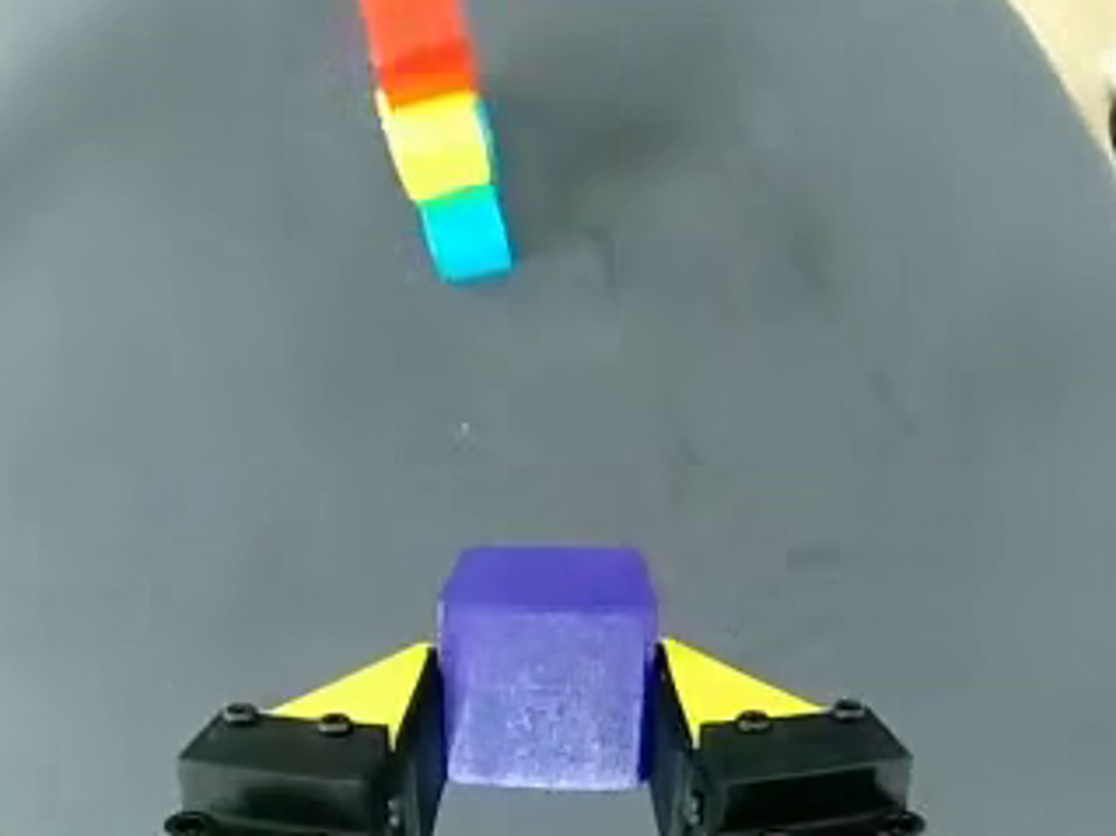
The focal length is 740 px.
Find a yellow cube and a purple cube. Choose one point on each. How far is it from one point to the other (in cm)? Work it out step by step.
Yellow cube: at (435, 138), depth ≈ 23.2 cm
Purple cube: at (544, 620), depth ≈ 9.0 cm
Gap in the image plane ≈ 11.9 cm
Depth gap = 23.2 - 9.0 = 14.2 cm
Total distance = √(gap in the image plane² + depth gap²) = √(11.9² + 14.2²) = 18.5 cm
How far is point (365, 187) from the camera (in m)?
0.326
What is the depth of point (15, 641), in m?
0.273
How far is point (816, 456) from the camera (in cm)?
28.8
